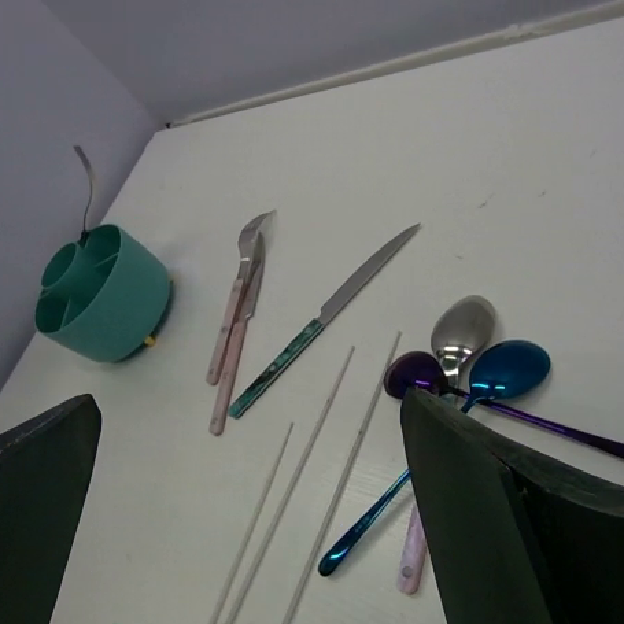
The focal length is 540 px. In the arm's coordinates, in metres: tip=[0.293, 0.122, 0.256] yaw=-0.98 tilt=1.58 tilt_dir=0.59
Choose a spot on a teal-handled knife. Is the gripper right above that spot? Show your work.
Teal-handled knife: at (377, 261)
Spot straight below the gripper: (503, 591)
Offset right in the picture: about -0.028 m
Offset up in the picture: about 0.267 m
Picture right, in the arm's axes = (cos(yaw), sin(yaw)) = (cos(-0.98), sin(-0.98)) = (0.557, -0.830)
Picture up, in the arm's axes = (-sin(yaw), cos(yaw)) = (0.830, 0.557)
Move = offset right * picture right + offset up * picture up = -0.028 * (0.557, -0.830) + 0.267 * (0.830, 0.557) = (0.206, 0.172) m
Goal = tip + move = (0.293, 0.122) + (0.206, 0.172) = (0.499, 0.294) m
Distance to move = sqrt(0.206^2 + 0.172^2) = 0.268 m
Lined up (within 0.02 m)? 0.268 >= 0.02, so no
